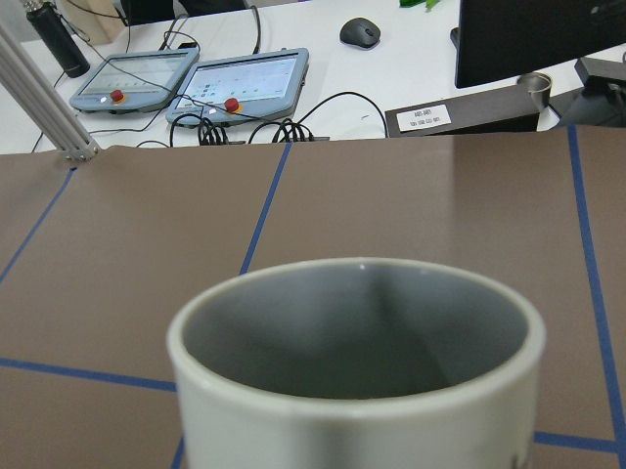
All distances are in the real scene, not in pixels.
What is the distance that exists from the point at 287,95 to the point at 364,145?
0.324m

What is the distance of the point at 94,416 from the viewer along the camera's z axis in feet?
1.660

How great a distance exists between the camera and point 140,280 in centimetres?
61.7

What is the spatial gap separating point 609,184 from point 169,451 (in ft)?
1.889

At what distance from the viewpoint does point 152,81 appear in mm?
1099

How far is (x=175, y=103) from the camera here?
3.338 feet

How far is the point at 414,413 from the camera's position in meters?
0.079

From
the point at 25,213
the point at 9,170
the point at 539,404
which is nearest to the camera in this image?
the point at 539,404

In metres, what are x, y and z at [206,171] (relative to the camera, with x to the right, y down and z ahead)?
(-0.172, -0.099, 0.727)

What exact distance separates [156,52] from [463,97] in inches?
32.93

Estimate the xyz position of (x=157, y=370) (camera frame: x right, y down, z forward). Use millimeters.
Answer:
(-181, 160, 524)

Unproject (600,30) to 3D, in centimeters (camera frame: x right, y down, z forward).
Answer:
(39.1, -27.7, 61.5)

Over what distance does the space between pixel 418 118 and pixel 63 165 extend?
0.642 m

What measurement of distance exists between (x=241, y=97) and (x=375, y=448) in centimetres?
96.4

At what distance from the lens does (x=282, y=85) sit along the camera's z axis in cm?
96.0

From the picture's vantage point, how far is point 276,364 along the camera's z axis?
0.142m

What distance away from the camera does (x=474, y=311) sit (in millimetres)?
127

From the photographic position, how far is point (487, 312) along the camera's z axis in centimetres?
12.4

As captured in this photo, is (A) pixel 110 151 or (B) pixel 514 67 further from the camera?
(A) pixel 110 151

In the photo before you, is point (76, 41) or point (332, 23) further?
point (76, 41)

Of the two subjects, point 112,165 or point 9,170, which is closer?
point 112,165

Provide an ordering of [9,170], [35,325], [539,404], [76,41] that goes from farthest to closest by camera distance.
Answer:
[76,41] > [9,170] > [35,325] > [539,404]

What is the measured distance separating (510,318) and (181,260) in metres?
0.556
